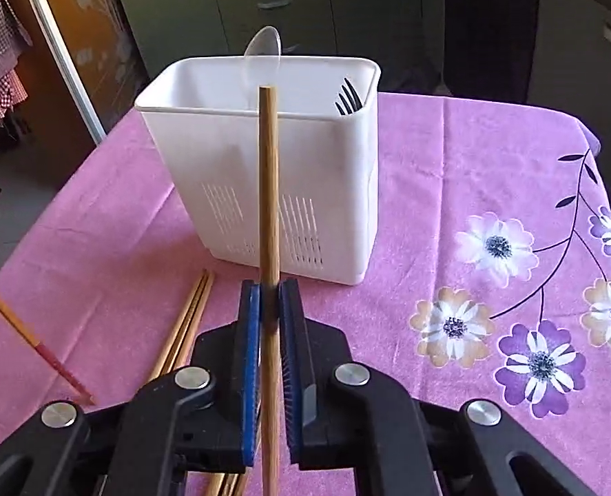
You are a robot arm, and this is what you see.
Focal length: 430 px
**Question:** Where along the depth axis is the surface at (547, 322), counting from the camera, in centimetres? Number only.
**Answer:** 28

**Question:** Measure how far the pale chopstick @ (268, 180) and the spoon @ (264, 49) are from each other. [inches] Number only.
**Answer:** 6

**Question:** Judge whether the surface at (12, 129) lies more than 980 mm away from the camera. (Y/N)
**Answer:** Y

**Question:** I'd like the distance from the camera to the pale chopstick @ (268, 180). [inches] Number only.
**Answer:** 5

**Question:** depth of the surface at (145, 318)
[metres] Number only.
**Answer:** 0.33

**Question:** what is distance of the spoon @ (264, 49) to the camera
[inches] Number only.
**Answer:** 10

